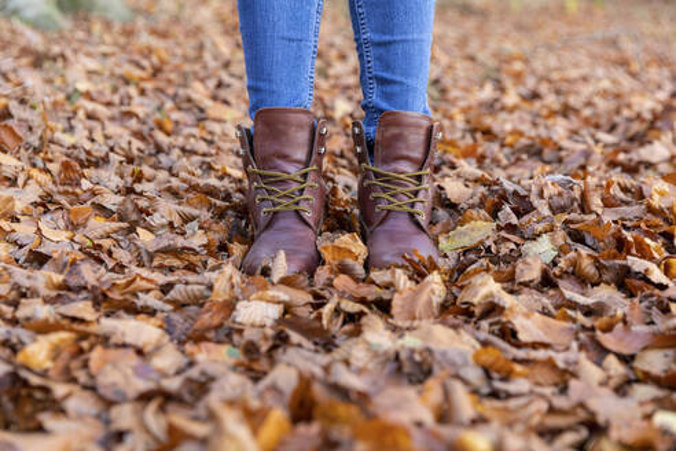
does the pair of boots at (307, 191) exceed 60 centimeters in distance from the camera
A) Yes
B) No

A)

How far do you reckon the dry brown leaf at (132, 333) is from the pair of boots at (307, 191)?
A) 30 centimeters
B) 21 centimeters

A)

How far off is the dry brown leaf at (132, 333) from whoever took this picture?
A) 50 centimeters
B) 85 centimeters

B)

Which is nearer in depth, the yellow leaf at (44, 349) or point (100, 233)?
A) point (100, 233)
B) the yellow leaf at (44, 349)

B)

What depth would a depth sensor at the camera report for the autumn leaf at (466, 235)?
A) 109 centimeters
B) 161 centimeters

A)

In terms of depth, which comes first from the camera: point (412, 129) or point (88, 373)?
A) point (88, 373)
B) point (412, 129)

A)

Report the depth value at point (569, 281).
A) 310 centimeters
B) 99 centimeters
C) 56 centimeters
D) 175 centimeters

B)

How far off is the yellow leaf at (44, 349) from the autumn leaf at (466, 235)?
A) 53 centimeters
B) 36 centimeters

A)

